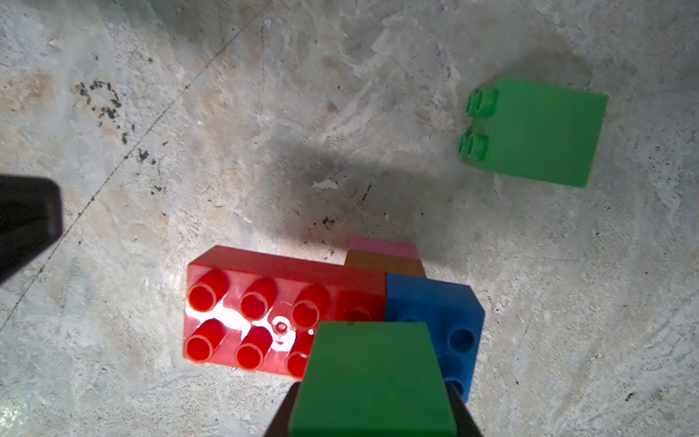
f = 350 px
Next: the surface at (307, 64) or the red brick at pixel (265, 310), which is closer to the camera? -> The red brick at pixel (265, 310)
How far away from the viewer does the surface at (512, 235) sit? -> 163 mm
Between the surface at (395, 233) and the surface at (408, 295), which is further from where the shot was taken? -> The surface at (395, 233)
